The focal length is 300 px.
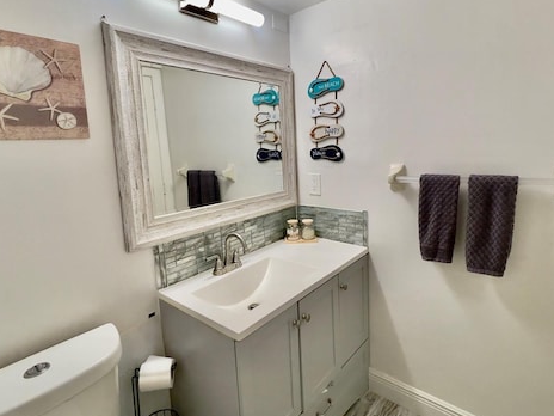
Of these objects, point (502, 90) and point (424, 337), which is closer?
point (502, 90)

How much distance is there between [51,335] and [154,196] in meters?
0.58

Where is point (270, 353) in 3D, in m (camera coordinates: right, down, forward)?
(-0.02, 0.54, 1.20)

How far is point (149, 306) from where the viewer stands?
1.34m

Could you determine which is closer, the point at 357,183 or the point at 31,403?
the point at 31,403

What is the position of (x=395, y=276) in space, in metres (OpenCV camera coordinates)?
(0.63, 0.35, 1.63)

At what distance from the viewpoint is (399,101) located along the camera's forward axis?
144cm

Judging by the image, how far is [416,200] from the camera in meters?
1.48

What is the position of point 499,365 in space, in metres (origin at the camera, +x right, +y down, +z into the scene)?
(1.01, 0.70, 1.41)

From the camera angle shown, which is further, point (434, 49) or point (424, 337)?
point (424, 337)

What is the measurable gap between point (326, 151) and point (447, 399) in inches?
55.9

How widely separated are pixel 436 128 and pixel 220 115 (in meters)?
1.05

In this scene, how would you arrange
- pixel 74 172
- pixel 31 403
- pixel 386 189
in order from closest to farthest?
1. pixel 31 403
2. pixel 74 172
3. pixel 386 189

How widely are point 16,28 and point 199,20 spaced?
0.70 meters

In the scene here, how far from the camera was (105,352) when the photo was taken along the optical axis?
103cm

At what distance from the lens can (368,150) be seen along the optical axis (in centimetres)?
158

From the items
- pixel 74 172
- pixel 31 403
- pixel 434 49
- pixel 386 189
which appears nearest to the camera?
pixel 31 403

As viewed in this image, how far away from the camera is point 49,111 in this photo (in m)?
0.99

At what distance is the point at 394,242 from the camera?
5.22 feet

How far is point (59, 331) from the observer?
3.62ft

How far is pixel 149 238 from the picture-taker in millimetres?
1277

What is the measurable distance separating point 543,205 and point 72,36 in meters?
1.85

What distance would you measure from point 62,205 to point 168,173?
41 cm
